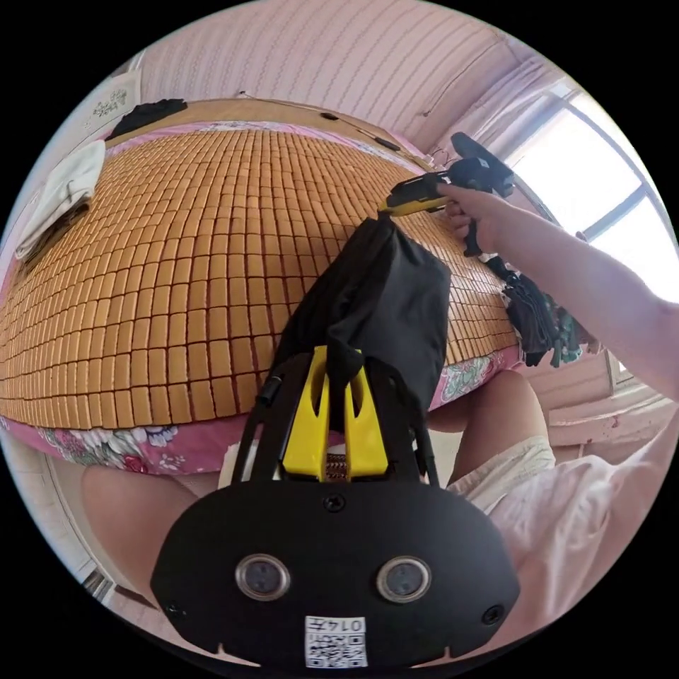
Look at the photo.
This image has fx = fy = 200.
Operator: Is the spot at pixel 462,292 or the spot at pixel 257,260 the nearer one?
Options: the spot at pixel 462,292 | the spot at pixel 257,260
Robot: the spot at pixel 257,260
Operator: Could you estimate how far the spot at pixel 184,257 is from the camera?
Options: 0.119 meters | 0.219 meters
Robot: 0.219 meters
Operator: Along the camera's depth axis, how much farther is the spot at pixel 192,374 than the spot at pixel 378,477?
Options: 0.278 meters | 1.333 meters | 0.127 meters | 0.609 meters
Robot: 0.127 meters
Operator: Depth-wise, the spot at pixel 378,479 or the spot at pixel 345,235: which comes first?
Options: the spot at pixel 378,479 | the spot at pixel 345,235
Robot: the spot at pixel 378,479
